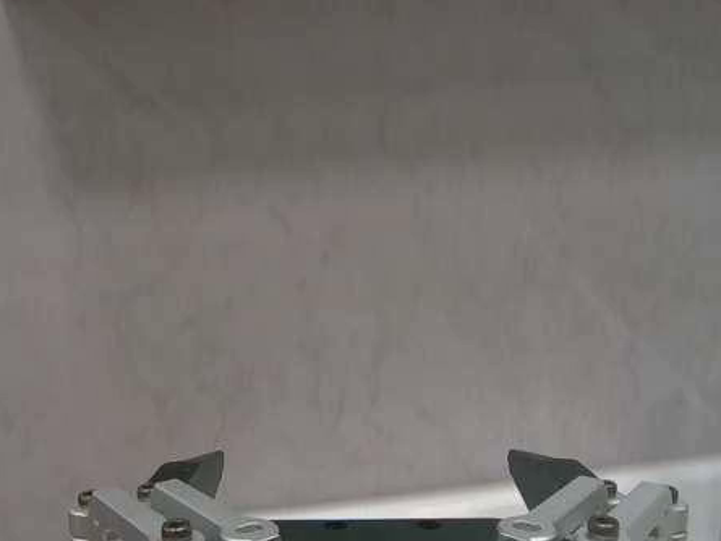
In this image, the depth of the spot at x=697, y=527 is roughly 47.7 centimeters.
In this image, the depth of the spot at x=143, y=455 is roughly 44.2 centimeters.
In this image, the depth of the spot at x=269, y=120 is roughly 43.8 centimeters.
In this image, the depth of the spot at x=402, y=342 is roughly 46.3 centimeters.
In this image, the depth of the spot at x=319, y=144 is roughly 44.4 centimeters.
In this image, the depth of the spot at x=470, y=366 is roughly 47.2 centimeters.
